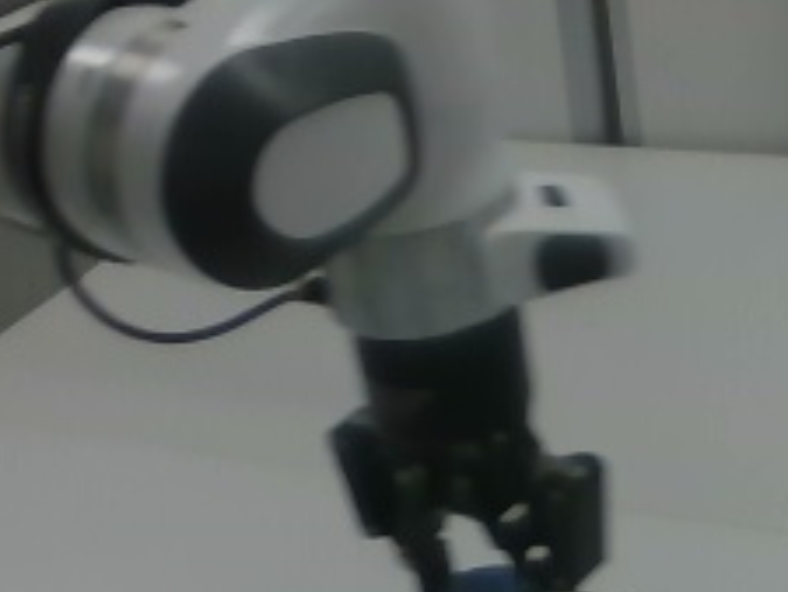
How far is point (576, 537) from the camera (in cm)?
92.3
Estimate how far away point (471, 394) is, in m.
0.89
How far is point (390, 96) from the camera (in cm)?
78.3
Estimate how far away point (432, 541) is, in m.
1.00
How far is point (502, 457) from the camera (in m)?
0.92
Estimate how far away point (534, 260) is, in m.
0.87
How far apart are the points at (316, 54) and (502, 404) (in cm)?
18.9
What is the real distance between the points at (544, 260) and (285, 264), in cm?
12.8
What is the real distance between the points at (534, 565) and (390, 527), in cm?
8.8
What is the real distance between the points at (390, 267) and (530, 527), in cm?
15.0
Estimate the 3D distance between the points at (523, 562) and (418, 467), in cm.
6.3
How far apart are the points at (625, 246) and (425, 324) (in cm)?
8.9
